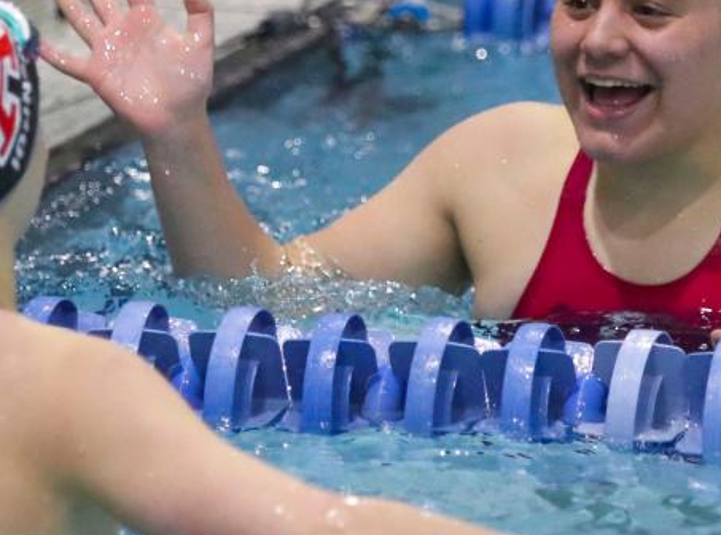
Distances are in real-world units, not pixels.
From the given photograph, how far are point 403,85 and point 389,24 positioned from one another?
0.67 metres

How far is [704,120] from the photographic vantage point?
8808 millimetres

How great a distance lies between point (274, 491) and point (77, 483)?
28 centimetres

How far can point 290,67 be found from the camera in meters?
14.7

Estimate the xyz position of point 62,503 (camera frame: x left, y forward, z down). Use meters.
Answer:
(0.38, 6.13, 0.30)

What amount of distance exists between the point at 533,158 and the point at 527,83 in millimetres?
5273

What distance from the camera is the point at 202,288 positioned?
9.76 metres

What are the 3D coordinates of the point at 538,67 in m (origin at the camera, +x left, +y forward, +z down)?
(-0.54, 14.88, -0.61)

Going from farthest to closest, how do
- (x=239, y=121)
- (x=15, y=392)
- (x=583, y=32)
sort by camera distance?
(x=239, y=121) > (x=583, y=32) > (x=15, y=392)

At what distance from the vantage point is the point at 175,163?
29.9ft

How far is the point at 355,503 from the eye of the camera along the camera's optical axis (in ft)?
19.7

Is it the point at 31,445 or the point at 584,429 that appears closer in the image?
the point at 31,445

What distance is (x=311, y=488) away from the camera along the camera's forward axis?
596cm

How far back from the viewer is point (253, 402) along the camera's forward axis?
9183 millimetres

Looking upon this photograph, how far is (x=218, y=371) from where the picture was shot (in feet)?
29.7

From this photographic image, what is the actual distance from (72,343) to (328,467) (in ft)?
9.15

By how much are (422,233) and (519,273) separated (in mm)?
297

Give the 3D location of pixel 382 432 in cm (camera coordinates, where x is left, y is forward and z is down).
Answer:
(-4, 905, 31)

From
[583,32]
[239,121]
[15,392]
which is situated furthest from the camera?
[239,121]

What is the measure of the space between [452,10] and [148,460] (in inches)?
389

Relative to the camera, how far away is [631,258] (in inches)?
358

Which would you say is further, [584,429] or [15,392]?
[584,429]

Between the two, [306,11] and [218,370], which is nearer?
[218,370]
